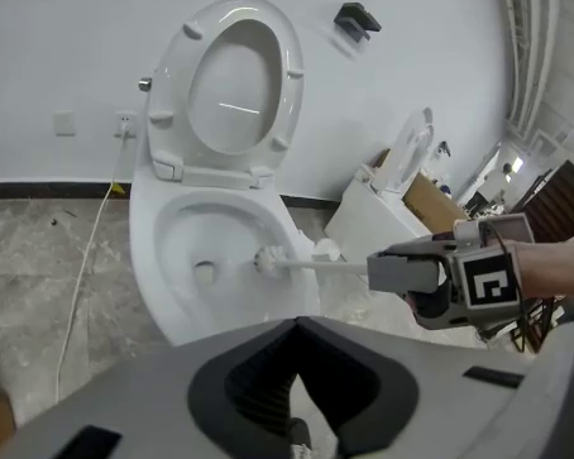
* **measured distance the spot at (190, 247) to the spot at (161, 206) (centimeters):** 19
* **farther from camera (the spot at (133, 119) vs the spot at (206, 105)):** spot at (133, 119)
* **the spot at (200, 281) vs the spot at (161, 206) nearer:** spot at (161, 206)
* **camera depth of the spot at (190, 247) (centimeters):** 50
